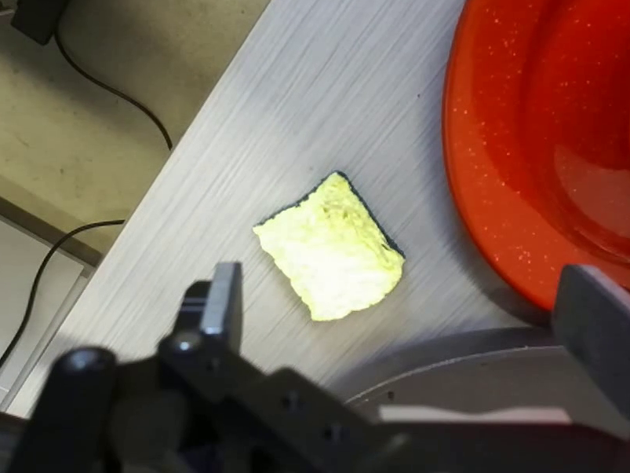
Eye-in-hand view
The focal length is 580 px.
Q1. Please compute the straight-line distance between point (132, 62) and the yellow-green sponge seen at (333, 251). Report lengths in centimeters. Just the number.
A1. 101.2

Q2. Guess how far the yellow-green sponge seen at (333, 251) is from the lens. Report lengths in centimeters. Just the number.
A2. 28.1

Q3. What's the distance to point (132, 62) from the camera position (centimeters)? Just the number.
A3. 114.6

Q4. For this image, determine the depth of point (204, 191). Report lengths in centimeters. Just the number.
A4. 28.3

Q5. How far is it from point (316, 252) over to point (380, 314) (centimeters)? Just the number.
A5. 6.4

